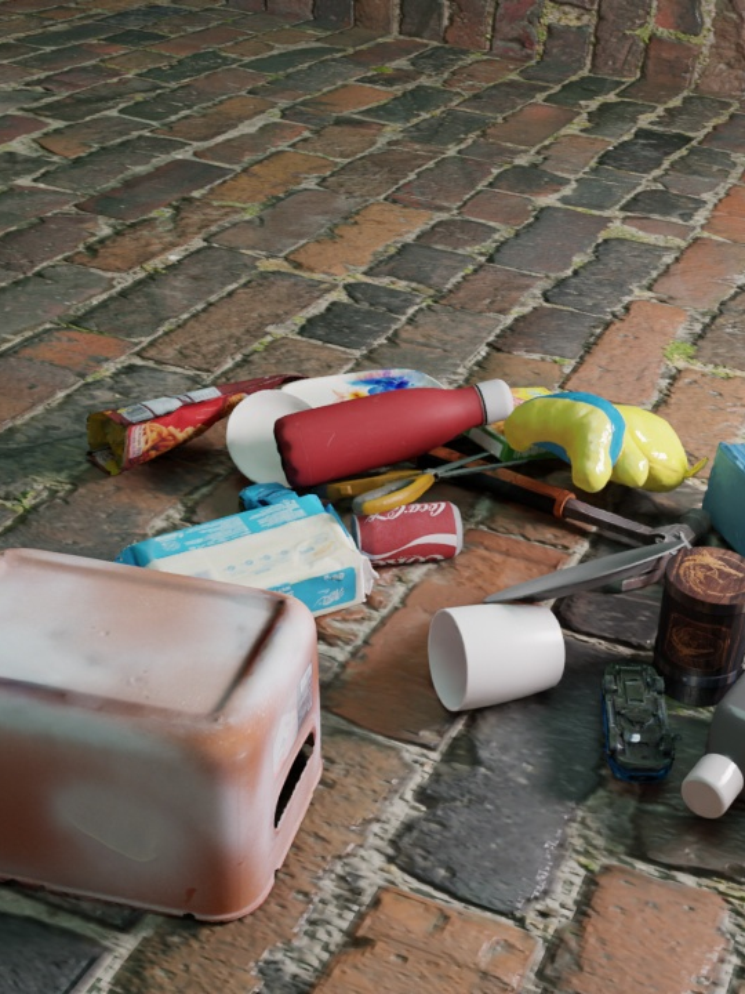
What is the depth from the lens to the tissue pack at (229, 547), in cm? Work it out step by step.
Opposite edges: (137, 542), (359, 602)
Real size parallel to the image plane: about 19.7 cm
Size in pixels = sqrt((359 - 137)^2 + (602 - 542)^2) = 230 px
Focal length: about 1270 px
Distance from the camera = focal length * real size / size in pixels = 1270 * 19.7 / 230 = 108.8 cm
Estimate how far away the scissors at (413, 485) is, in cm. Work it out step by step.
Opposite edges: (330, 500), (526, 459)
Real size parallel to the image plane: about 19.0 cm
Size in pixels = sqrt((526 - 330)^2 + (500 - 459)^2) = 200 px
Distance from the camera = focal length * real size / size in pixels = 1270 * 19.0 / 200 = 120.7 cm
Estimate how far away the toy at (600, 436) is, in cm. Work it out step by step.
Opposite edges: (503, 420), (693, 473)
Real size parallel to the image plane: about 19.6 cm
Size in pixels = sqrt((693 - 503)^2 + (473 - 420)^2) = 197 px
Distance from the camera = focal length * real size / size in pixels = 1270 * 19.6 / 197 = 126.4 cm
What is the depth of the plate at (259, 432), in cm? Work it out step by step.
Opposite edges: (276, 389), (253, 483)
Real size parallel to the image plane: about 9.8 cm
Size in pixels = sqrt((276 - 253)^2 + (483 - 389)^2) = 97 px
Distance from the camera = focal length * real size / size in pixels = 1270 * 9.8 / 97 = 128.3 cm
